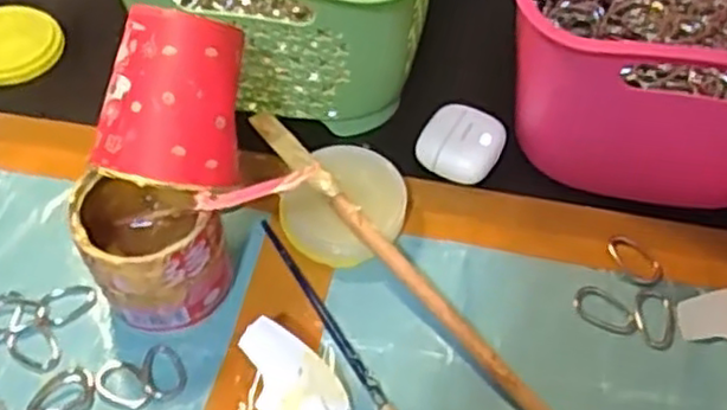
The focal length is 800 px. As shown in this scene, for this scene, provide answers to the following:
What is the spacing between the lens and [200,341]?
419 mm

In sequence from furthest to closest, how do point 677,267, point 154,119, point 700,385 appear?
1. point 677,267
2. point 700,385
3. point 154,119

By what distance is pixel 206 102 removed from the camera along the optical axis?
0.362m

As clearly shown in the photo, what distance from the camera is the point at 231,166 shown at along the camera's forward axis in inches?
14.83

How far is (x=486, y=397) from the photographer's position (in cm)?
39.8

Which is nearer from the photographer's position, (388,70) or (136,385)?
(136,385)

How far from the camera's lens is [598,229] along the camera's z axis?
0.454 m

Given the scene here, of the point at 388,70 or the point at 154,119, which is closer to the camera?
the point at 154,119

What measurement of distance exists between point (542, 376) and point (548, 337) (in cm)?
2.2

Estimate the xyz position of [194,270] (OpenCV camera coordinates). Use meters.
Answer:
(-0.078, 0.031, 0.385)

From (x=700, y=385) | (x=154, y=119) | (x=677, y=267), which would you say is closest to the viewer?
(x=154, y=119)

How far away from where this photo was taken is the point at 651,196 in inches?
17.44

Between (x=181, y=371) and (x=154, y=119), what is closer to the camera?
(x=154, y=119)

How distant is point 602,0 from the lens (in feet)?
1.648

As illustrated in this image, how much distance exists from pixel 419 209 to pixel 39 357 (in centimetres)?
21.2

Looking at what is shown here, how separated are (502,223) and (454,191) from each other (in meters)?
0.034

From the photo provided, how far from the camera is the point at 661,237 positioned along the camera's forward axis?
1.474 feet

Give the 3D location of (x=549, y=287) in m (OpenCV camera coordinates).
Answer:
(0.102, 0.045, 0.433)

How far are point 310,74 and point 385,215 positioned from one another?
8.8 cm

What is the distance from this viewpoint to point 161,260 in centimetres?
36.9

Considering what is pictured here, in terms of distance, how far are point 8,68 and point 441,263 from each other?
0.292 meters

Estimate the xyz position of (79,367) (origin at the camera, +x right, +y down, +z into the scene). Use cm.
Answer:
(-14.0, 8.1, 41.2)

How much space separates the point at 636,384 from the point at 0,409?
31.2 centimetres
